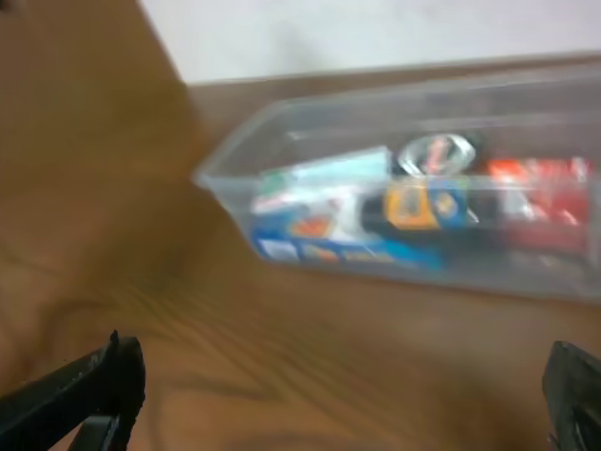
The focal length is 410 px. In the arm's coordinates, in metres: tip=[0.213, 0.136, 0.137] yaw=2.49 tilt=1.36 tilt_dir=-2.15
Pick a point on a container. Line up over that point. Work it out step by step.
Container: at (448, 188)
Where the gripper would land: below the picture
Error right in the picture ≈ 0.043 m
Error up in the picture ≈ 0.140 m
Picture right, in the arm's axes = (cos(yaw), sin(yaw)) = (cos(2.49), sin(2.49)) = (-0.795, 0.606)
Picture up, in the arm's axes = (-sin(yaw), cos(yaw)) = (-0.606, -0.795)
Move = error right * picture right + error up * picture up = 0.043 * (-0.795, 0.606) + 0.140 * (-0.606, -0.795) = (-0.119, -0.085) m
Goal = tip + move = (0.213, 0.136) + (-0.119, -0.085) = (0.094, 0.051) m
Distance to move = sqrt((-0.119)^2 + (-0.085)^2) = 0.146 m
Lined up already (within 0.02 m)? 0.146 >= 0.02, so no
